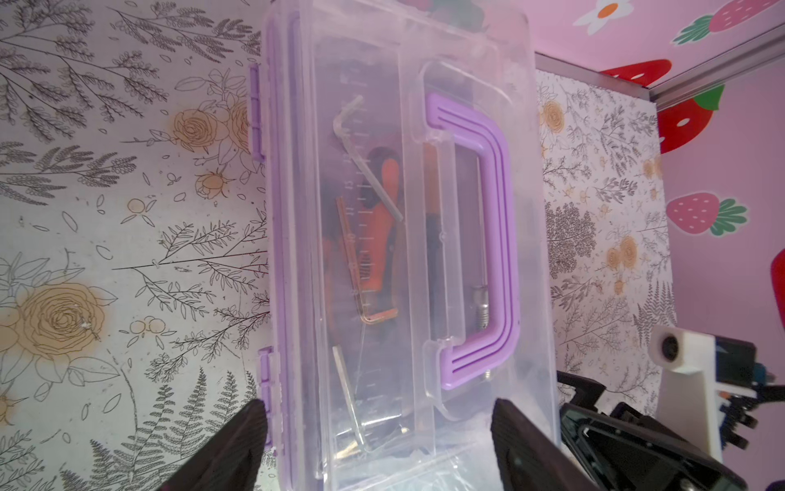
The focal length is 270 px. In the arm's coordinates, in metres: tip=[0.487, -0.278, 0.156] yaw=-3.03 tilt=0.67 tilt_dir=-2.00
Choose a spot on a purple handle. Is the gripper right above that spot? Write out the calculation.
Purple handle: pixel (489, 237)
Going straight down, the gripper lands at: (311, 341)
Offset right in the image ≈ 0.069 m
Offset up in the image ≈ 0.065 m
Image right, in the arm's axes = (cos(yaw), sin(yaw)) = (cos(-3.03), sin(-3.03)) = (-0.994, -0.111)
Image up, in the arm's axes = (-sin(yaw), cos(yaw)) = (0.111, -0.994)
Move = offset right * image right + offset up * image up = 0.069 * (-0.994, -0.111) + 0.065 * (0.111, -0.994) = (-0.061, -0.072) m
New position = tip + move = (0.487, -0.278) + (-0.061, -0.072) = (0.426, -0.350) m
Length of the move = sqrt((-0.061)^2 + (-0.072)^2) = 0.094 m
Lined up (within 0.02 m)? 0.094 >= 0.02, so no
